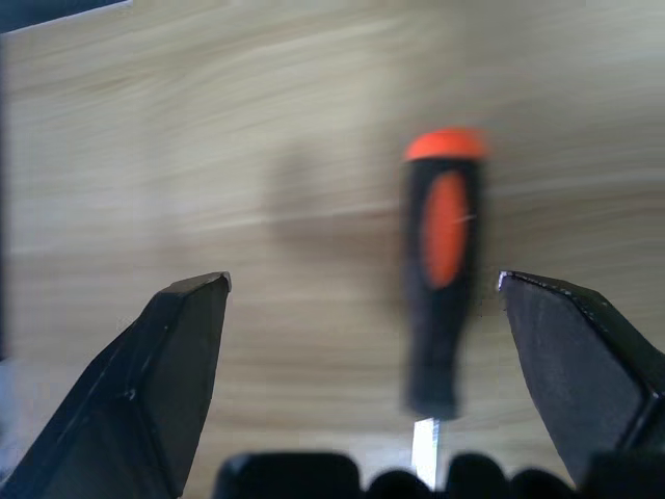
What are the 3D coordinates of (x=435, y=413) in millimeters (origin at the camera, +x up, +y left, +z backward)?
(-51, -34, -130)

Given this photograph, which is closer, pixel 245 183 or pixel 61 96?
pixel 245 183

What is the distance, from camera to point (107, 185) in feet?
0.628

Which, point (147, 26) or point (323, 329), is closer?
point (323, 329)

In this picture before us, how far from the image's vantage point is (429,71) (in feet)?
0.497

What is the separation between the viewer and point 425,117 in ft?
0.494

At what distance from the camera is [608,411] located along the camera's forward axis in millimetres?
67

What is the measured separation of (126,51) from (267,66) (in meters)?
0.076

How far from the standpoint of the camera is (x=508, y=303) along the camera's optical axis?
4.03 inches

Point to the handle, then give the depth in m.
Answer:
(443, 244), 0.128 m

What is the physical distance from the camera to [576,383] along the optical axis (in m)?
0.074

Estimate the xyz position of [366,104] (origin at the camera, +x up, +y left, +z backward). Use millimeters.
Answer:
(57, -14, -157)

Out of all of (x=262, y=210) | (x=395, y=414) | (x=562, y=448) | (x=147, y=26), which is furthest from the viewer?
(x=147, y=26)

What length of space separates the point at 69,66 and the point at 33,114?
3.2 centimetres

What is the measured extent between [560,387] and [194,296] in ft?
0.241

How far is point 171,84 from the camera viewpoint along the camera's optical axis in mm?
184

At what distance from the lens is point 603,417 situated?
0.068 m

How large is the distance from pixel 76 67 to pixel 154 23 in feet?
0.157
